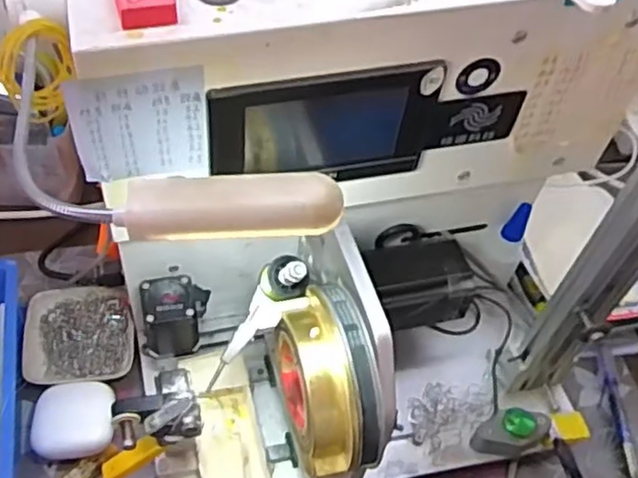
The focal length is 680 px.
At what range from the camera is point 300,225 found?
264 millimetres

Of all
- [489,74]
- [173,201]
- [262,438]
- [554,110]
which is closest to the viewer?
[173,201]

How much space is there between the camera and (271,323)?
0.447 meters

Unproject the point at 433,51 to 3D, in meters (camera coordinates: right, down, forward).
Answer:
(0.062, -0.104, 0.397)

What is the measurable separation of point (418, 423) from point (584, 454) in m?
0.146

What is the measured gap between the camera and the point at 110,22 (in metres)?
0.344

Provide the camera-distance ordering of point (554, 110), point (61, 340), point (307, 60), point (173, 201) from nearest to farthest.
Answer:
point (173, 201), point (307, 60), point (554, 110), point (61, 340)

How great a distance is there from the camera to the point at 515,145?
48.4cm

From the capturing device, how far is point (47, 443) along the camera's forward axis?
539mm

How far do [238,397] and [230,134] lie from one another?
0.268 metres

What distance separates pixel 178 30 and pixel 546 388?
44.3 cm

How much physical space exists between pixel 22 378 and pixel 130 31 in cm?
35.8

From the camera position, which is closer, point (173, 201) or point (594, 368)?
point (173, 201)

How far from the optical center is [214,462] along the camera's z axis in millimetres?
531

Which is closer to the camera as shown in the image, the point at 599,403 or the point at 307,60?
the point at 307,60

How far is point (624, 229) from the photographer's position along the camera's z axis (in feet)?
1.462

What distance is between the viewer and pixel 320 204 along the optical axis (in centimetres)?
26.5

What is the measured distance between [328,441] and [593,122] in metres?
0.276

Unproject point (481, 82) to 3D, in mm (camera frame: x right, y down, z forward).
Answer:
(95, -93, 428)

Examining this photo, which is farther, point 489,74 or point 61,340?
point 61,340

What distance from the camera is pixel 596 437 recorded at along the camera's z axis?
61.5 centimetres

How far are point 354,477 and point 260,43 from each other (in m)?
0.331

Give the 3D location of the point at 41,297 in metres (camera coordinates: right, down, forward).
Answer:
(-0.268, 0.056, 0.628)
